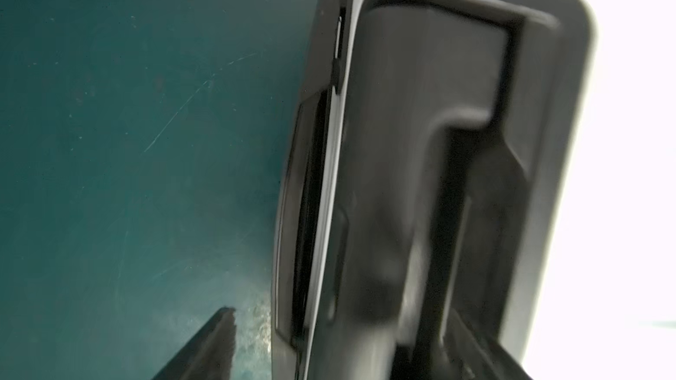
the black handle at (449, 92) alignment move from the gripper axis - 0.030 meters to the right and 0.068 meters up.
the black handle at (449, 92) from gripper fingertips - 0.078 meters.
